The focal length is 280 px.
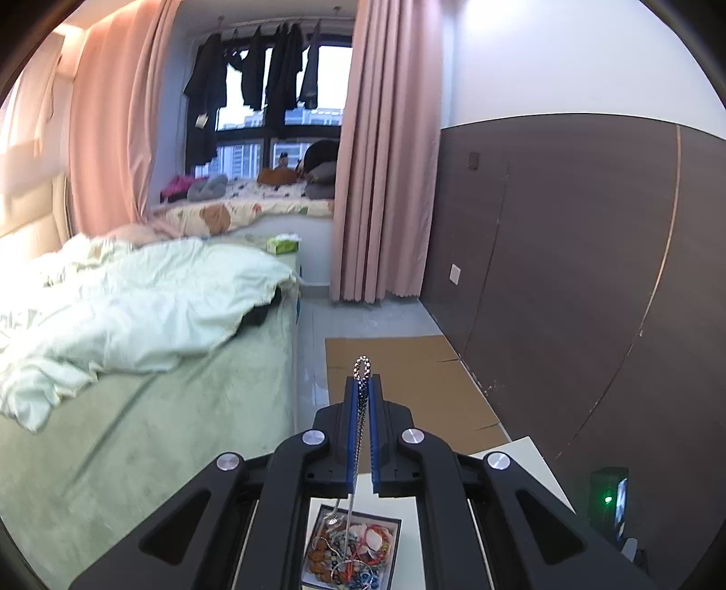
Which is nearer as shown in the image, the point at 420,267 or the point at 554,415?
the point at 554,415

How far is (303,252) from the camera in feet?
5.658

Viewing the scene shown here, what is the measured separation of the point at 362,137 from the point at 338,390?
130.1cm

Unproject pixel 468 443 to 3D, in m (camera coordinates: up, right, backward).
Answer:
(-0.516, 0.413, -0.942)

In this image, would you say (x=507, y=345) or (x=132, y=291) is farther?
(x=507, y=345)

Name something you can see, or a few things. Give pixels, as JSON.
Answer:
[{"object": "black jewelry box", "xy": [352, 552]}, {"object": "shiny silver metal chain", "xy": [362, 369]}]

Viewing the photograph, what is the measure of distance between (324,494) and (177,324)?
2.250 feet

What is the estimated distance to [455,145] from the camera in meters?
1.316

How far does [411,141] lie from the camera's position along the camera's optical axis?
139.9 cm

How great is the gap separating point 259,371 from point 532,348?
2.979 ft

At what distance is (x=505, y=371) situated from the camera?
103.4 centimetres

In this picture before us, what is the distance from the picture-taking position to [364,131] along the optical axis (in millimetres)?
1293

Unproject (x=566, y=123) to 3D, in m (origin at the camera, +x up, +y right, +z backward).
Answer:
(0.627, 0.681, -0.578)

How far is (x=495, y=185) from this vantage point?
1.043m

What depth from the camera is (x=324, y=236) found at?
1.697m

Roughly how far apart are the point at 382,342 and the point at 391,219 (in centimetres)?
71.4

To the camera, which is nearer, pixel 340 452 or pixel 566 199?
pixel 340 452

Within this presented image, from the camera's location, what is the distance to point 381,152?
1.357 metres
